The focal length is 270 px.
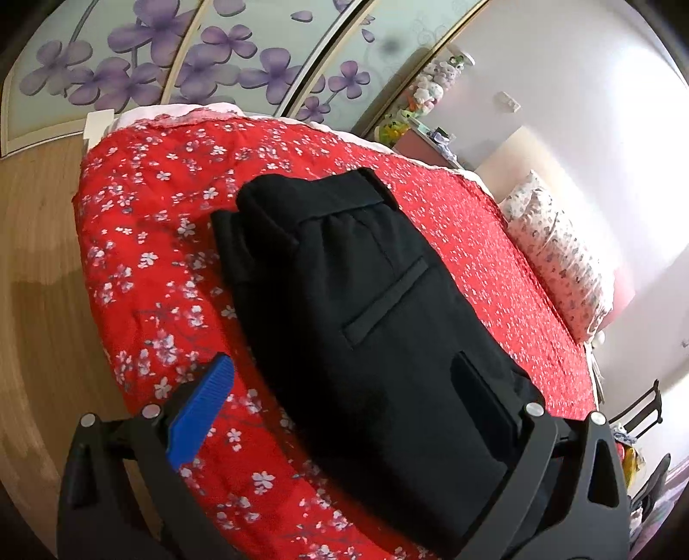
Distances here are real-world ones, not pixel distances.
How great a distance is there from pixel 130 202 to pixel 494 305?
0.502m

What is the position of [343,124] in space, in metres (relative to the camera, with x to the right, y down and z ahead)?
(-0.005, -1.178, 1.749)

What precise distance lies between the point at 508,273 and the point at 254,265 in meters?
0.691

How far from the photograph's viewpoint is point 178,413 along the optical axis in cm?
6.4

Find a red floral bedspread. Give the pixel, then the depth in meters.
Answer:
(164, 259), 0.134 meters

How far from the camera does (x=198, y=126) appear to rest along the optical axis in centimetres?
18.9

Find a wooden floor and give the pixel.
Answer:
[39, 267]

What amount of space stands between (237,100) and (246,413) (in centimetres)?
147.0

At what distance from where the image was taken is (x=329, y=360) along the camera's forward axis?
125 mm

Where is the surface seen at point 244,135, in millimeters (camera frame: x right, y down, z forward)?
(-98, -142, 218)

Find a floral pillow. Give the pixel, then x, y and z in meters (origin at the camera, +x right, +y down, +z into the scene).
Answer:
(556, 254), at (0.917, -0.112, 0.872)

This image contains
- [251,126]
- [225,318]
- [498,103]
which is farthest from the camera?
[498,103]

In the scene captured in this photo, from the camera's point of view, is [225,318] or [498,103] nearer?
[225,318]

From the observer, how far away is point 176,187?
0.164m

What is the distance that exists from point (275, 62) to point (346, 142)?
3.674 feet

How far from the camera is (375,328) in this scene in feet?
0.499

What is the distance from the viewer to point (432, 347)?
17.1cm

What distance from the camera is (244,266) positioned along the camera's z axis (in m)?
0.141

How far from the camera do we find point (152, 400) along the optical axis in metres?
0.091
